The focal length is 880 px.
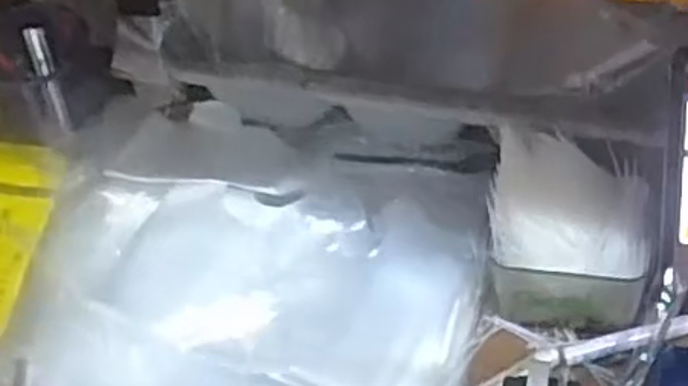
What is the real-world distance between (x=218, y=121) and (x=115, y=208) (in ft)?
0.41

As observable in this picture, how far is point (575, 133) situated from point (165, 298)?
1.049ft

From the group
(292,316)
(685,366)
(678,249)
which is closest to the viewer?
(685,366)

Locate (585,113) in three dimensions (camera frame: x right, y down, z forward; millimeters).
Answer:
(174, -58, 626)

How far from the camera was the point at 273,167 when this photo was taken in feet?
2.41

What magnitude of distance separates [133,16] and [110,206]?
0.21 m

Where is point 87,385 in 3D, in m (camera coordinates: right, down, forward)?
(-0.181, 0.139, 0.659)

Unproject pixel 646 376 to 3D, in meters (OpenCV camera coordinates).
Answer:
(0.195, 0.118, 0.544)

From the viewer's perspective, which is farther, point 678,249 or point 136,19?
point 136,19

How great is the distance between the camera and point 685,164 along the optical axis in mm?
563

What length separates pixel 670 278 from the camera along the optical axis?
0.56 meters

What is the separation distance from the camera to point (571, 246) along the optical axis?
24.18 inches

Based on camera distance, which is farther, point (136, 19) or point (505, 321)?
point (136, 19)

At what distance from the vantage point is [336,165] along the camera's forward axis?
0.74 meters

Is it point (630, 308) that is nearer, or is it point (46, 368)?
point (630, 308)

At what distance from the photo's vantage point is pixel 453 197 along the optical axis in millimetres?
699

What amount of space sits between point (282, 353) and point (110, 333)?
0.419 ft

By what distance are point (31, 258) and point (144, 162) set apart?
0.11 m

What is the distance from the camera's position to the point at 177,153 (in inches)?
29.43

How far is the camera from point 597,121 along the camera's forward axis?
0.62 meters

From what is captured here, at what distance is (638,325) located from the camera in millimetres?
603

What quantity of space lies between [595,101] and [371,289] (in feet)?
0.69

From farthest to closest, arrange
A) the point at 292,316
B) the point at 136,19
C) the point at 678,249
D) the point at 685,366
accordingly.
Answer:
the point at 136,19, the point at 292,316, the point at 678,249, the point at 685,366
